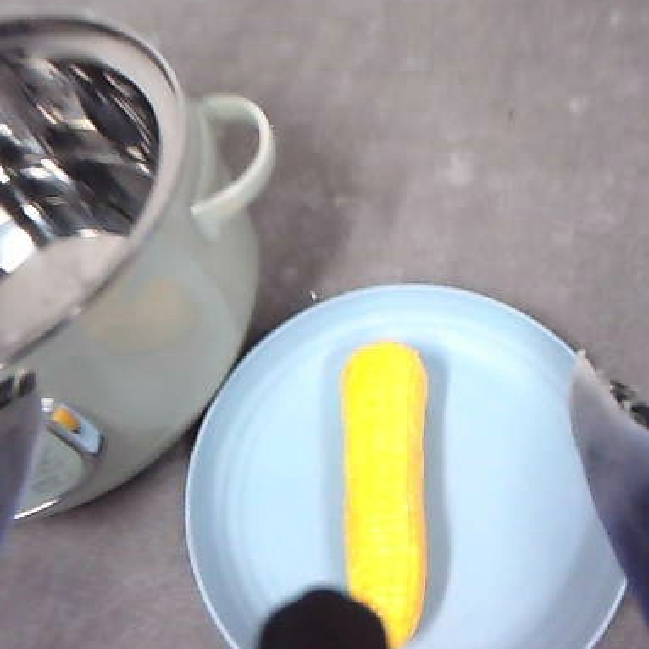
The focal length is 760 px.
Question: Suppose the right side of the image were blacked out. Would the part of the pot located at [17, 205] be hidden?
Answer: no

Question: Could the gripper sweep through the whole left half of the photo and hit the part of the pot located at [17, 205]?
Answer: yes

